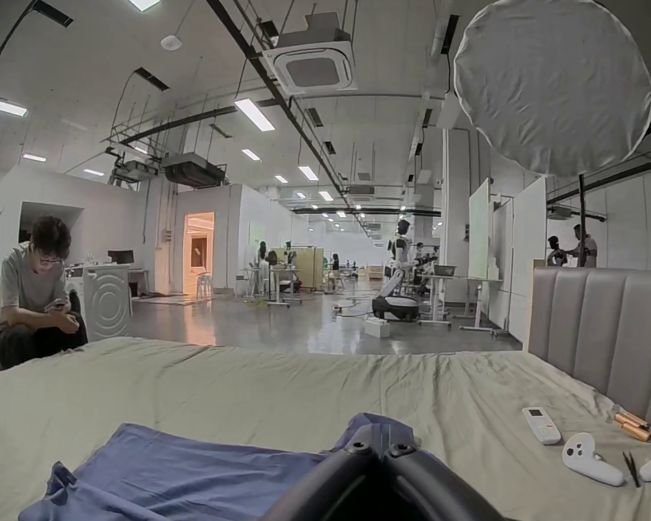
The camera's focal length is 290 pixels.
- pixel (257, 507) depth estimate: 0.28 meters.
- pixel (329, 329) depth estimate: 3.74 meters.
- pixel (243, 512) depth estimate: 0.27 meters.
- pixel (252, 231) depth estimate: 7.76 meters.
